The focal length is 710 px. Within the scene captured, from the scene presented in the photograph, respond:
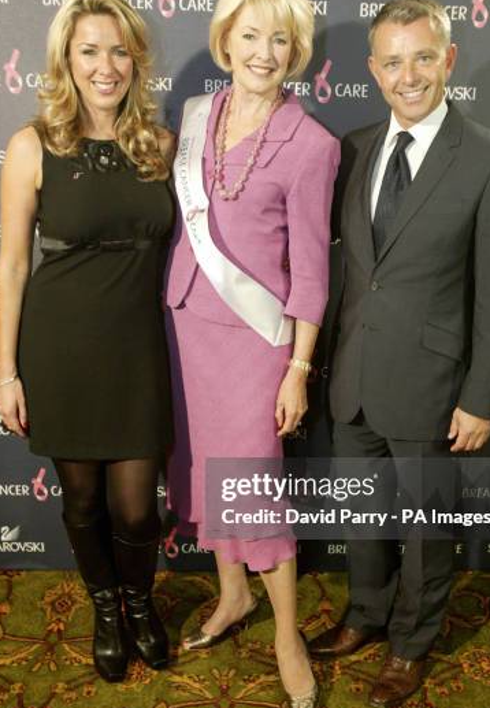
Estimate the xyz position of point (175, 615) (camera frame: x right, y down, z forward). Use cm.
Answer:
(-24, 90, 244)

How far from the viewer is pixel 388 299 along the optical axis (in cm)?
179

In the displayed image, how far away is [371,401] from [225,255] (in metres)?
0.56

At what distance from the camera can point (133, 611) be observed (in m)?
2.15

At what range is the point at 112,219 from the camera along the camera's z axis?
68.8 inches

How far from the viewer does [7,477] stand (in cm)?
262

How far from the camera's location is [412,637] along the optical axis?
2085 millimetres

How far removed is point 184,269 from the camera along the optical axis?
1846 millimetres

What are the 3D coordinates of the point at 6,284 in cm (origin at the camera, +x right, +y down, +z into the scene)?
(-62, -18, 185)

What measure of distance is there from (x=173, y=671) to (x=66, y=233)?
4.46 feet

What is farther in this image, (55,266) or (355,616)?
(355,616)

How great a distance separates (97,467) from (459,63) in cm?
163

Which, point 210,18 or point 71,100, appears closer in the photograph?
point 71,100

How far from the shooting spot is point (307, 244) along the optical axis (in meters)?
1.74

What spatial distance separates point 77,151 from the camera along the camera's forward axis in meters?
1.75

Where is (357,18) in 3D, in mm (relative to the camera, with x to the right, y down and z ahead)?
(340, -1009, 2122)

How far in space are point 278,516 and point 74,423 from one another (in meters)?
0.61

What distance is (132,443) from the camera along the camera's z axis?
1.91m

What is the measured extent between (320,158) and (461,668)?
5.30ft

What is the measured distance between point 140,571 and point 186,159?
1.18 m

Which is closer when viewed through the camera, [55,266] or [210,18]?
[55,266]
